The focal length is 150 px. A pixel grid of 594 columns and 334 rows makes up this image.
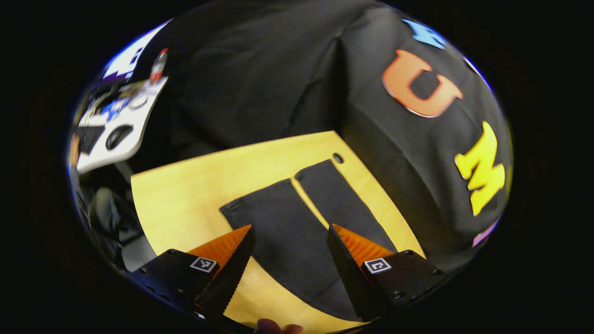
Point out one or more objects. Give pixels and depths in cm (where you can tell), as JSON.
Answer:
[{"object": "white side desk", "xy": [116, 120]}, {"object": "wooden table", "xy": [185, 185], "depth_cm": 23.5}]

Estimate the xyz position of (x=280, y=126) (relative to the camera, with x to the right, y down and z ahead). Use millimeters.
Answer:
(-90, -275, 790)

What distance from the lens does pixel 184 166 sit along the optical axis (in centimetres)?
25.6

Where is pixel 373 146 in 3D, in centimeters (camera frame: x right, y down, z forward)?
(33.9, -11.7, 57.9)

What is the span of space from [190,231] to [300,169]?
31.8 cm

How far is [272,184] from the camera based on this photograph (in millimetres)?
338

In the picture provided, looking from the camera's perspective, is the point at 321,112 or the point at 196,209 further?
the point at 321,112

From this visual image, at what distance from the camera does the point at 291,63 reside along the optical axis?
506mm

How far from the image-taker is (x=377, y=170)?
1.991ft

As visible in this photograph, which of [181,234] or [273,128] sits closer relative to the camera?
[181,234]

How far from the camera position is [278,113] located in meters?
0.72

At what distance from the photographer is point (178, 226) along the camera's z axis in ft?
0.60

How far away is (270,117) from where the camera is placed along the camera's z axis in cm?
71.7

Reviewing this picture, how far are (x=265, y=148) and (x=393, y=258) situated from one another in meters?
0.39

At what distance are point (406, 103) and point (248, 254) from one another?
2.241 feet

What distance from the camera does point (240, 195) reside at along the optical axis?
0.29 meters

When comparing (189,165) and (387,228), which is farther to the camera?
(387,228)

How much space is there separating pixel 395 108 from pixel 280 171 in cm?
52.6
